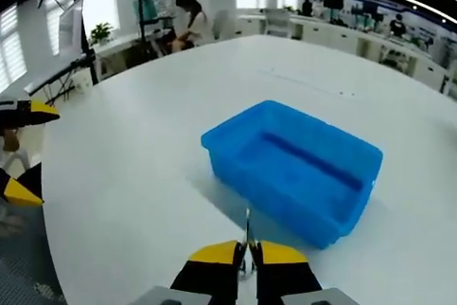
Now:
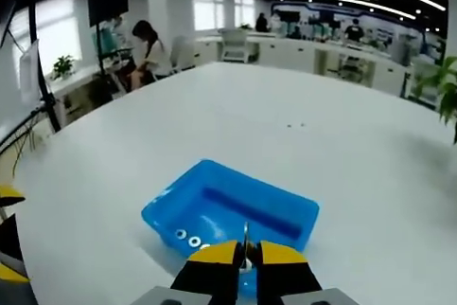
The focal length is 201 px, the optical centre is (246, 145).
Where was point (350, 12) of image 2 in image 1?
[393, 7]
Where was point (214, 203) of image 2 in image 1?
[272, 146]
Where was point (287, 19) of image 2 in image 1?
[330, 5]
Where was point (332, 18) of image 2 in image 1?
[375, 10]
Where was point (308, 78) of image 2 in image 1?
[353, 58]
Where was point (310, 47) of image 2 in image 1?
[353, 35]
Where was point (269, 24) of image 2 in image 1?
[312, 8]
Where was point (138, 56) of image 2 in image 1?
[180, 26]
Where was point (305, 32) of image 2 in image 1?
[347, 21]
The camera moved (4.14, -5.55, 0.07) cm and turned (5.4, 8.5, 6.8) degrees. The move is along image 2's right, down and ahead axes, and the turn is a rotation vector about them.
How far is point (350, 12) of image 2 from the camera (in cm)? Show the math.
In image 1: (393, 7)
Lens distortion: too large to triangulate
Depth ≈ 389.6 cm
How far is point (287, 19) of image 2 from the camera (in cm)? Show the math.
In image 1: (330, 5)
Lens distortion: too large to triangulate
Depth ≈ 466.8 cm
